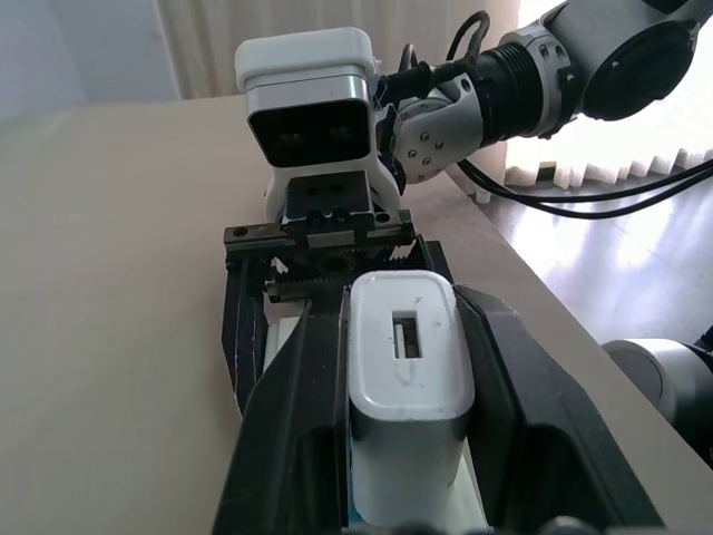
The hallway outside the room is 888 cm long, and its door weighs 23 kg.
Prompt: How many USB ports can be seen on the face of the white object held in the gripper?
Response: One

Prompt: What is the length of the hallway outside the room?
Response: The hallway outside the room is 888 cm long.

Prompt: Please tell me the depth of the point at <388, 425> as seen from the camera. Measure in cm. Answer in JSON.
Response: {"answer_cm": 7.2}

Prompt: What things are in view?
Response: Robot arm, black gripper jaws, white charger, black cables, table, curtains

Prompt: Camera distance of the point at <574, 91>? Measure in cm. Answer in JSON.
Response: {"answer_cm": 25.8}

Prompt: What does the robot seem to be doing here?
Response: Gripping a white charger

